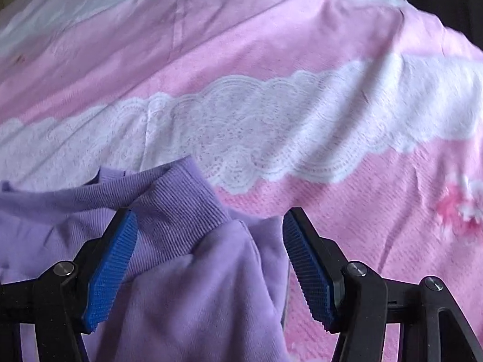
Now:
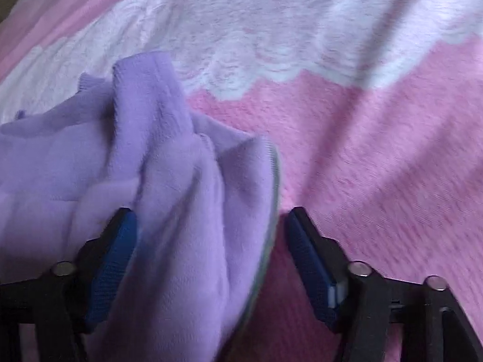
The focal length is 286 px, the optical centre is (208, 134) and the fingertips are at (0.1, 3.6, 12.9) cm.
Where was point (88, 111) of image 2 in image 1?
[112, 199]
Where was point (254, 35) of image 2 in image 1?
[251, 149]
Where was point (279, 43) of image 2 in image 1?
[268, 155]
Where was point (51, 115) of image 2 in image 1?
[61, 197]
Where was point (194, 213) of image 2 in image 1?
[245, 274]
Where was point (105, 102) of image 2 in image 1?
[132, 194]
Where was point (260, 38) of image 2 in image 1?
[255, 151]
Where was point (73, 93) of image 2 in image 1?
[83, 179]
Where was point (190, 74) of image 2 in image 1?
[206, 175]
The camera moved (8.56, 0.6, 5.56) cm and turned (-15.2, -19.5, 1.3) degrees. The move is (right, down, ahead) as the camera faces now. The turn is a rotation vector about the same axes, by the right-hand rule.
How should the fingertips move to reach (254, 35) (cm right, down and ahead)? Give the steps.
In image 1: (251, 149)
Lens distortion: small
Without the rotation = (251, 149) rotated by (15.2, 19.5, -1.3) degrees = (363, 66)
Parallax in x = 363 − 254 = 109 px
Pixels from centre = 363 − 208 = 155 px
Depth = (focal length × move right − pixels from centre × move ahead) / parallax = (286 × 8.56 − 155 × 5.56) / 109 = (2448.16 − 861.8) / 109 = 1586.36 / 109 = 14.6 cm
Right of the camera ≈ 2.5 cm
Down from the camera ≈ -5.3 cm
From the fingertips = (right, down, depth) − fingertips = (2.5, -5.3, 14.6) − (0.1, 3.6, 12.9) = (2.4, -8.9, 1.7) cm
Between the fingers? no
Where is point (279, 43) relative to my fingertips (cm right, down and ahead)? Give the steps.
In image 1: (268, 155)
Lens distortion: small
Without the rotation = (268, 155) rotated by (15.2, 19.5, -1.3) degrees = (385, 72)
Parallax in x = 385 − 279 = 106 px
Pixels from centre = 385 − 208 = 177 px
Depth = (focal length × move right − pixels from centre × move ahead) / parallax = (286 × 8.56 − 177 × 5.56) / 106 = (2448.16 − 984.12) / 106 = 1464.04 / 106 = 13.8 cm
Right of the camera ≈ 3.7 cm
Down from the camera ≈ -4.7 cm
From the fingertips = (right, down, depth) − fingertips = (3.7, -4.7, 13.8) − (0.1, 3.6, 12.9) = (3.6, -8.3, 0.9) cm
Between the fingers? no
